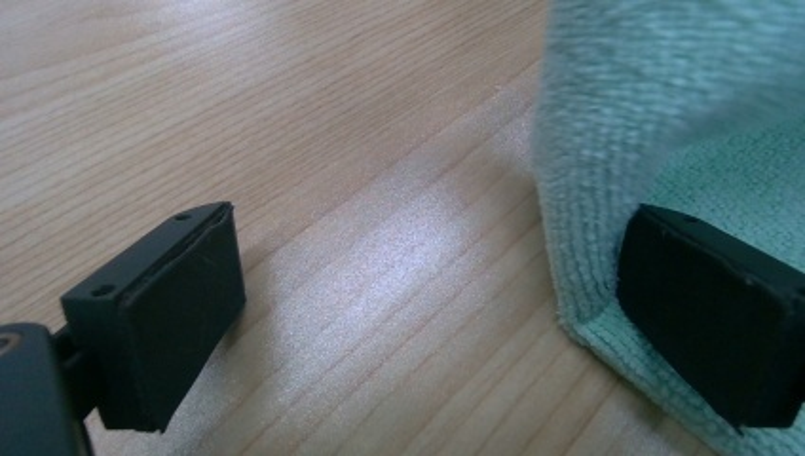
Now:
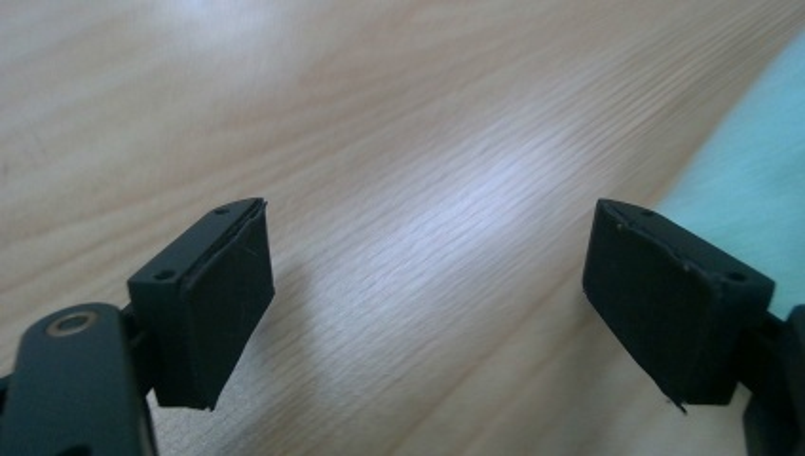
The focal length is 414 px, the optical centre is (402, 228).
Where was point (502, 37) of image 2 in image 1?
out of view
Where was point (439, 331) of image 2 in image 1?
[286, 192]
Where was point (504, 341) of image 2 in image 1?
[350, 200]
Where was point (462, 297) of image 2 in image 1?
[314, 163]
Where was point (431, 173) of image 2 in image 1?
[300, 57]
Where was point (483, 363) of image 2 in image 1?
[326, 220]
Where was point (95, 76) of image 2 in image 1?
out of view
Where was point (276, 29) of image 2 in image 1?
out of view
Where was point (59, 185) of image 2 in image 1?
out of view
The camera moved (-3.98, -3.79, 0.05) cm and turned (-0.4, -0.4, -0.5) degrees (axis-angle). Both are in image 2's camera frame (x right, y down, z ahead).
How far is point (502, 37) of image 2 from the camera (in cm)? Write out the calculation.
In image 1: out of view, so can't triangulate
Depth ≈ 15.3 cm
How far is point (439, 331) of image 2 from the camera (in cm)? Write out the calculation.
In image 1: (286, 192)
Lens distortion: small
Corrected for the turn = (286, 192) rotated by (0.4, 0.4, 0.5) degrees = (289, 188)
Disparity in x = 289 − 439 = -150 px
Pixels from centre = 289 − 402 = -113 px
Depth = (focal length × move right − pixels from centre × move ahead) ÷ disparity = (414 × (-3.98) − (-113) × 0.05) ÷ (-150) = (-1647.72 − (-5.65)) ÷ (-150) = -1642.07 ÷ (-150) = 10.9 cm
